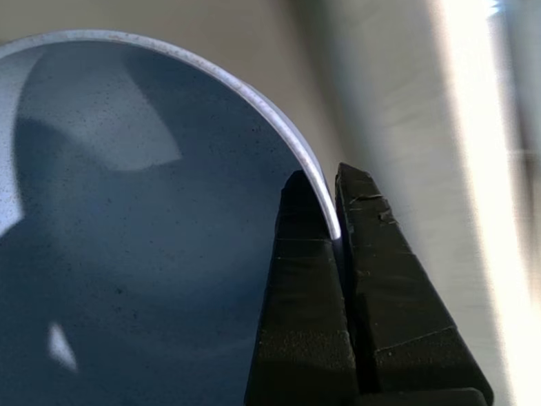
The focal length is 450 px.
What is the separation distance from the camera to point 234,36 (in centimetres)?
24.7

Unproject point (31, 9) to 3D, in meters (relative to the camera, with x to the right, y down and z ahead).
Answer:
(-0.149, -0.121, 0.287)

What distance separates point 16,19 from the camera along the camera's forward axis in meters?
0.297

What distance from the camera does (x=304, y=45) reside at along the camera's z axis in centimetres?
23.2

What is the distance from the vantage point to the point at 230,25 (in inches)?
9.58

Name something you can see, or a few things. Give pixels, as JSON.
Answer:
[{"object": "blue bowl", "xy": [83, 239]}]

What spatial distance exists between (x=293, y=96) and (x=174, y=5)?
82mm

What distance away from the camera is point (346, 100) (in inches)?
9.53

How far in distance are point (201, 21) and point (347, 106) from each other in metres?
0.092

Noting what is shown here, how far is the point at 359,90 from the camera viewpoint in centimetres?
23.4

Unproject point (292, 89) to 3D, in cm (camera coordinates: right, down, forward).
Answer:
(1.2, -6.4, 25.1)

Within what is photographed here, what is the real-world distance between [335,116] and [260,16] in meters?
0.066

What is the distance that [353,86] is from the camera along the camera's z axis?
0.768 feet

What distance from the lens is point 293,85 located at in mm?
249

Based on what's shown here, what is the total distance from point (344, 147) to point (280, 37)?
7.1cm
